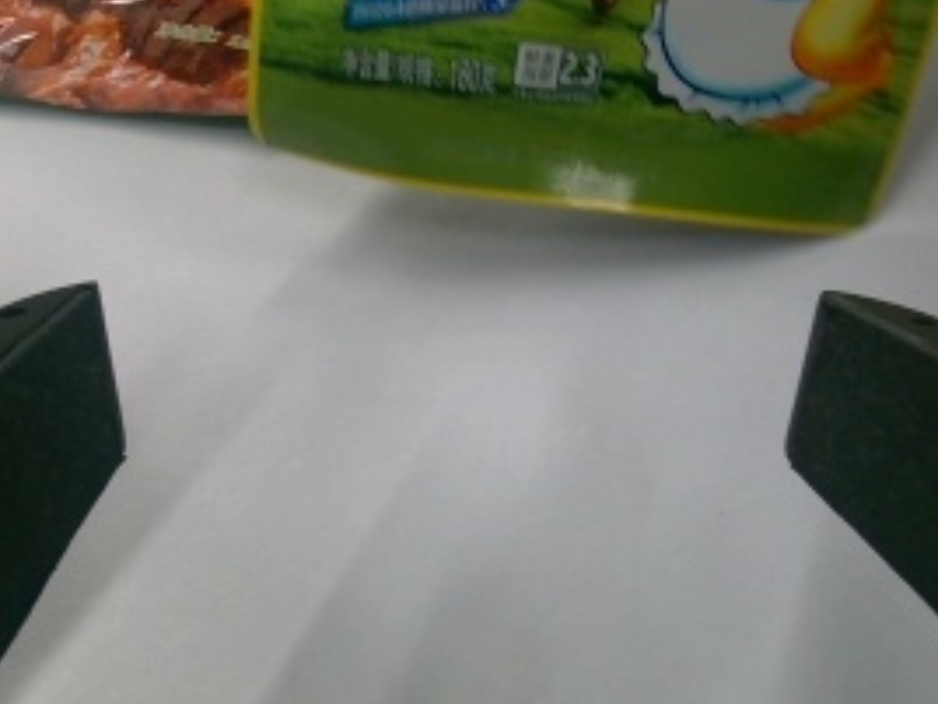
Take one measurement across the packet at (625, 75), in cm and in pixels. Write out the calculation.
Physical size ≈ 15.0 cm
Edges: (257, 75), (918, 75)
Size in the image = 918 − 257 = 661 px
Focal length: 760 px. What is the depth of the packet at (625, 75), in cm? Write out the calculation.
Distance from the camera = focal length × physical size / size in the image = 760 × 15.0 / 661 = 17.2 cm
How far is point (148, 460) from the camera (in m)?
0.165
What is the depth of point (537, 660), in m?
0.133
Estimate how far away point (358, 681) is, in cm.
13.3
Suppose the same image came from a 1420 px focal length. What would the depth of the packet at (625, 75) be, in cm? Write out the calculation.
Distance from the camera = focal length × physical size / size in the image = 1420 × 15.0 / 661 = 32.2 cm
